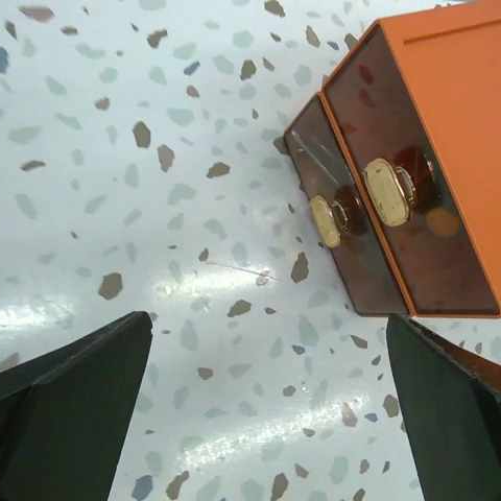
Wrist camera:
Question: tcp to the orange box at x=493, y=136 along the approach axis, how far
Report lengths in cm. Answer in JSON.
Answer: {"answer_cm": 11.2}

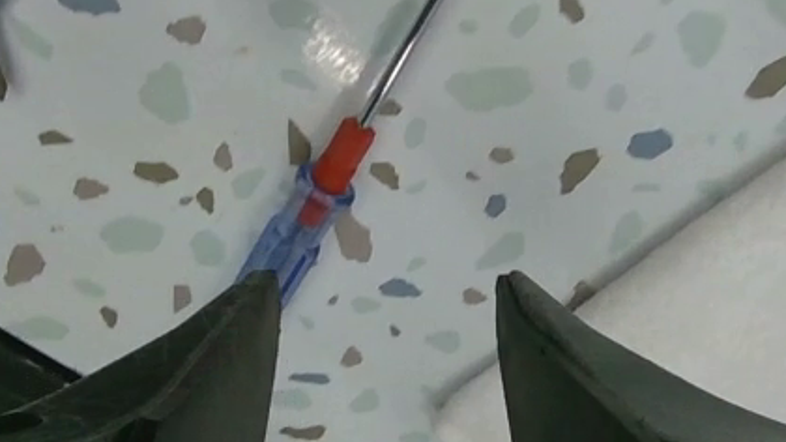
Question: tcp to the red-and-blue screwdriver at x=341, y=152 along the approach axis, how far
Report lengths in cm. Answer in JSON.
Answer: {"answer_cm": 7.5}

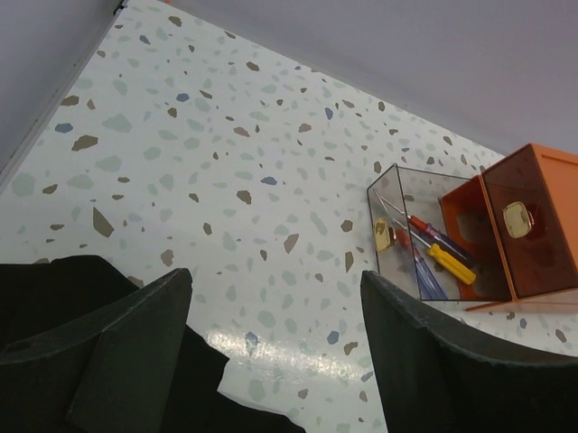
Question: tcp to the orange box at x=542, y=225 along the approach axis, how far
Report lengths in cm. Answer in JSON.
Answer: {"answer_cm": 15.6}

